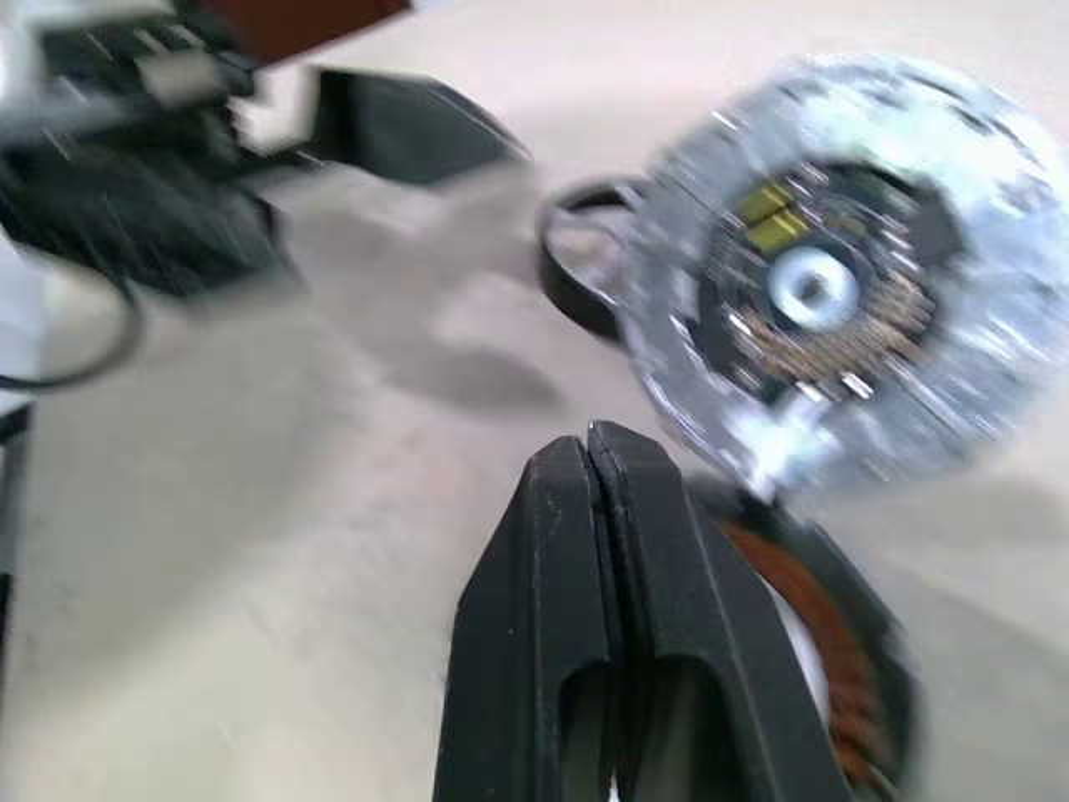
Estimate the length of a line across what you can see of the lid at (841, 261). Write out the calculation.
Physical span ~ 8.3 cm
Edges: (841, 59), (841, 490)
Apparent span = 490 - 59 = 431 px
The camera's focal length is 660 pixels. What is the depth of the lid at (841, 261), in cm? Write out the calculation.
Distance from the camera = focal length * physical span / apparent span = 660 * 8.3 / 431 = 12.7 cm
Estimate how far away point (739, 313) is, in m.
0.14
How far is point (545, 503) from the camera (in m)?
0.07
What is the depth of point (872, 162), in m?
0.12
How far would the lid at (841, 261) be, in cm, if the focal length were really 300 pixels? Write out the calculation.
Distance from the camera = focal length * physical span / apparent span = 300 * 8.3 / 431 = 5.8 cm
